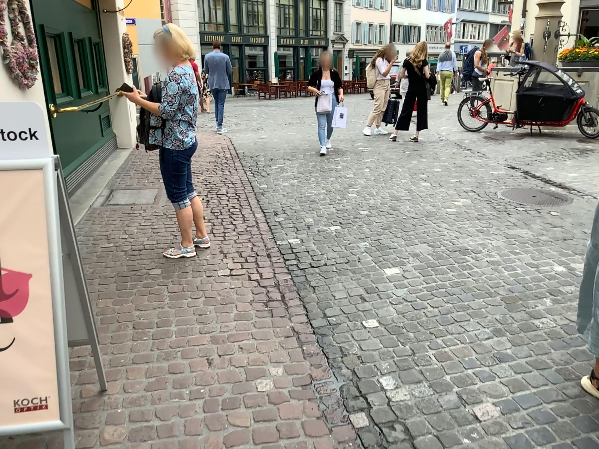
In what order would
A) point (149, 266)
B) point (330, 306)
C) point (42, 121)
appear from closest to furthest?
point (42, 121)
point (330, 306)
point (149, 266)

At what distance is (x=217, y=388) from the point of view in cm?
232

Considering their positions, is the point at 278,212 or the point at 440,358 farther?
the point at 278,212

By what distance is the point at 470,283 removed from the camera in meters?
3.25

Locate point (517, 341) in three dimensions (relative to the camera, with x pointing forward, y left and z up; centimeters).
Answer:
(258, -115, -60)

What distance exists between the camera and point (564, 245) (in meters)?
3.77

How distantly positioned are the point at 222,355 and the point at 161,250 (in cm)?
166

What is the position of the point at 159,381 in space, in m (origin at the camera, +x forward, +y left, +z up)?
(2.36, 0.64, -0.74)

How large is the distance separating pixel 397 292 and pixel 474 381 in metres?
0.96

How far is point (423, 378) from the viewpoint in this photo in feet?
7.72

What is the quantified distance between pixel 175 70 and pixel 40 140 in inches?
77.9

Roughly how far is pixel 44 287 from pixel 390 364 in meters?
1.62

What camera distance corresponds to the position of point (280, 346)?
8.82 ft

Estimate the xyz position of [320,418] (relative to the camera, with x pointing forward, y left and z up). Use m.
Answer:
(2.14, -0.11, -0.83)

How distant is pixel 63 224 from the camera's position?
5.74 ft

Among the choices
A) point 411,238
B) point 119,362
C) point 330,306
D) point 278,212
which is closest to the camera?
point 119,362

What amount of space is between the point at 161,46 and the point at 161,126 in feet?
1.77

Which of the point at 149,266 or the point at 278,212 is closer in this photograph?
the point at 149,266

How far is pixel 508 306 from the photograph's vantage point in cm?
293

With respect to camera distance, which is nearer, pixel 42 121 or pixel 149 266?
pixel 42 121

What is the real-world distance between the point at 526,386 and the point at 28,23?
12.2ft

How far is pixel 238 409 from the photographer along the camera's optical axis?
2186 millimetres

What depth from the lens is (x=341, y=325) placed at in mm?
2881
